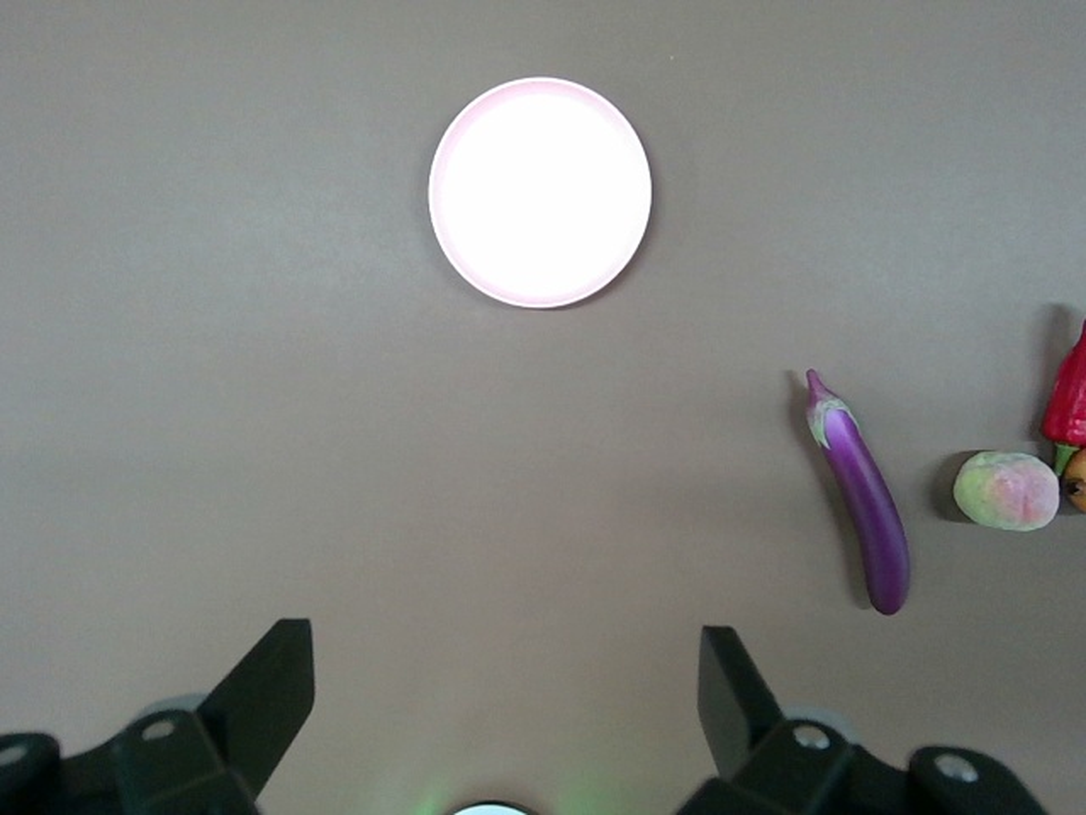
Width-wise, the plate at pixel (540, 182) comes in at 8 inches.
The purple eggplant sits 24 inches from the camera.
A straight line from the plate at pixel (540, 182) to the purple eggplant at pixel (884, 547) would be 18 inches long.
